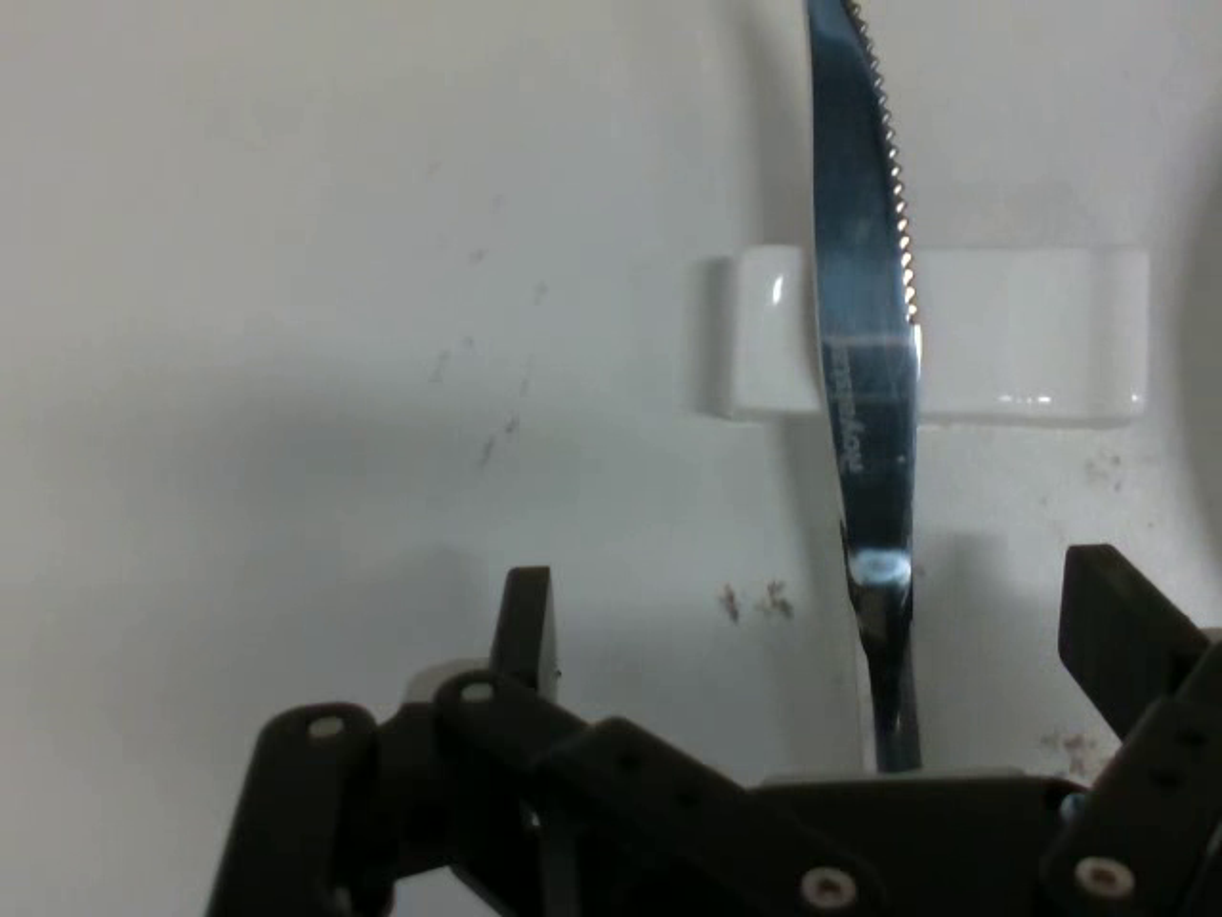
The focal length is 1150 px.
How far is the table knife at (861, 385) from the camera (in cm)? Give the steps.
Physical size ≈ 1.6 cm
Endpoints: (825, 388), (916, 382)
Apparent size = √((916 - 825)² + (388 - 382)²) = 91 px
Depth = focal length × physical size / apparent size = 1150 × 1.6 / 91 = 20.2 cm
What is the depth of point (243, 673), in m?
0.238
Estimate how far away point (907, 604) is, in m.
0.211
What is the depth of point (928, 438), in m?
0.221
